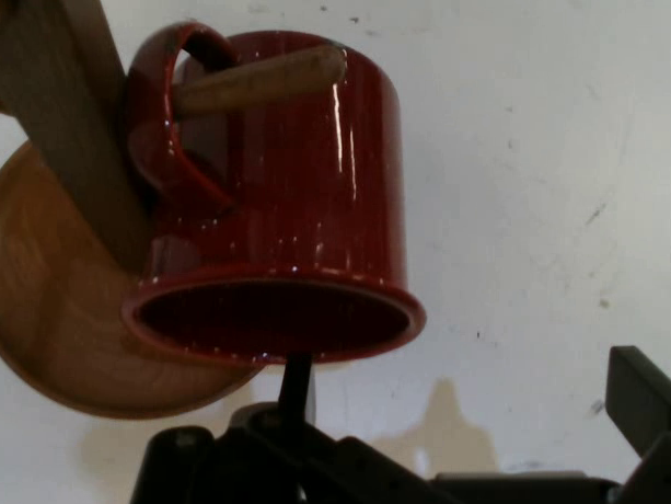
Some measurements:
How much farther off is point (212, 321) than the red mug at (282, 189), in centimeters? 7.3 centimeters behind.
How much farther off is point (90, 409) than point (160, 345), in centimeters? 3.8 centimeters behind.
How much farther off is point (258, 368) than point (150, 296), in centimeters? 10.2 centimeters behind.
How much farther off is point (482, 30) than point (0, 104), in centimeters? 21.4 centimeters behind.
